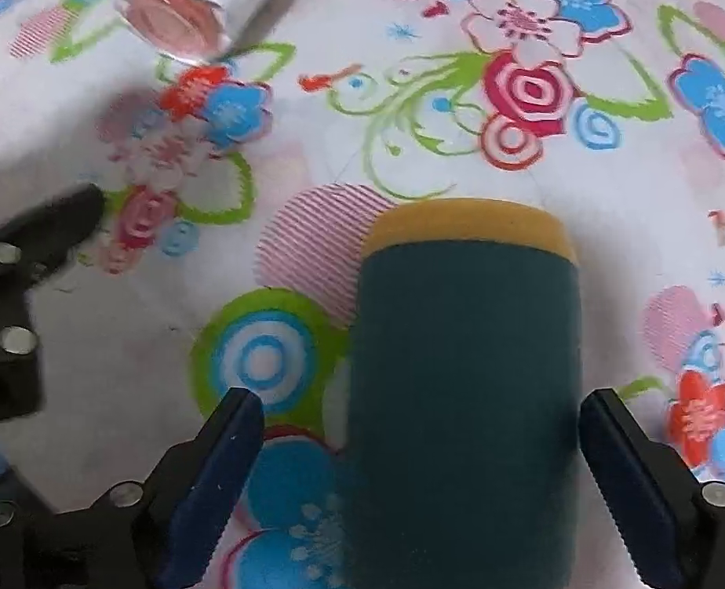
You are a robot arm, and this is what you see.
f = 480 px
**How far away does pixel (395,584) sit from the point where this was shot, in centimetres?**
9.8

**Not the pixel distance, the real one: how far is the floral tablecloth at (581,125) from the dark teal cup at (464,407), in centimetres?**
16.0

**Guess how far the floral tablecloth at (581,125) is from the lens. [centimetres]**
19.8

**From the camera's viewpoint, is pixel (194,190) closer in than the dark teal cup at (464,407)?**
no

**Could you tell me how far apart pixel (194,190) and pixel (224,165) really are, in centimetres?**
1.7

